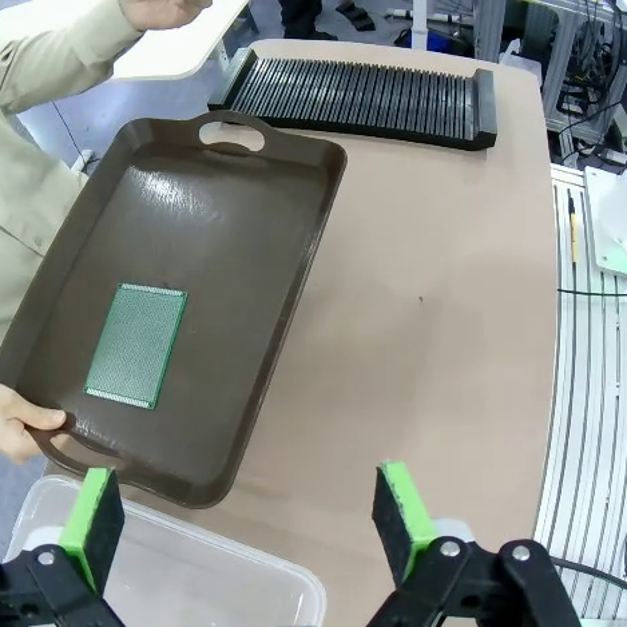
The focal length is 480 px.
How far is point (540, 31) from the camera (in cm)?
130.9
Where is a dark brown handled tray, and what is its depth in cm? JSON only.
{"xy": [218, 221], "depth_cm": 55.0}
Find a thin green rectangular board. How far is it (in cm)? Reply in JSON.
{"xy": [145, 314], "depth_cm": 52.4}
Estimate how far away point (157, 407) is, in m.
0.48
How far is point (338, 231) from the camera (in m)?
0.65
